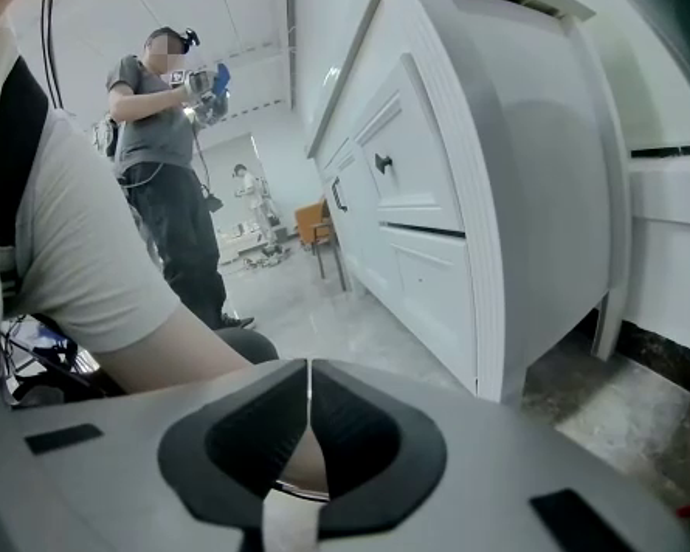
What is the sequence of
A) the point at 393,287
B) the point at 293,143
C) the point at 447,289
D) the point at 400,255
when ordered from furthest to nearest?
1. the point at 293,143
2. the point at 393,287
3. the point at 400,255
4. the point at 447,289

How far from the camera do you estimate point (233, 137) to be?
382.8 centimetres

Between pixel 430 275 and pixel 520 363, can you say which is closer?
pixel 520 363

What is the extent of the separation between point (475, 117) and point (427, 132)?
66mm

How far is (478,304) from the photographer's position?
28.7cm

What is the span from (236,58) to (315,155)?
3043 mm

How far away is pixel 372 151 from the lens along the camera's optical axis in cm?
40.2

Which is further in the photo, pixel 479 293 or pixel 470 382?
pixel 470 382

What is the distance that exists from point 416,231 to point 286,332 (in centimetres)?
92.7

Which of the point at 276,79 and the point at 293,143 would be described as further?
the point at 293,143

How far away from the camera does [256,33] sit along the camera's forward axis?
1.878 m

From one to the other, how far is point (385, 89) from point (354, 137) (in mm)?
183

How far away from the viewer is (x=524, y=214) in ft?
0.713

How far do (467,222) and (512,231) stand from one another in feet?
0.162

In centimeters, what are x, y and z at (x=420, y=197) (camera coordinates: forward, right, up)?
(32.0, 11.1, 10.9)

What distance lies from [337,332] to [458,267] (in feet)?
2.476

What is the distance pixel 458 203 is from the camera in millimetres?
252

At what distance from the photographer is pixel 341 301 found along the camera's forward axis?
49.60 inches

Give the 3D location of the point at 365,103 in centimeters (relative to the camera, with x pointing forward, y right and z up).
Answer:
(34.7, 4.3, 30.0)

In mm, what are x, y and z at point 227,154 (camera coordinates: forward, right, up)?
(3875, -2310, 2380)

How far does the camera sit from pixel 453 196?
250mm

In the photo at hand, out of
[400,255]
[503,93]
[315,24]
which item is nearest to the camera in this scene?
[503,93]

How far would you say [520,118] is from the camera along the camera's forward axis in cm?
18.7
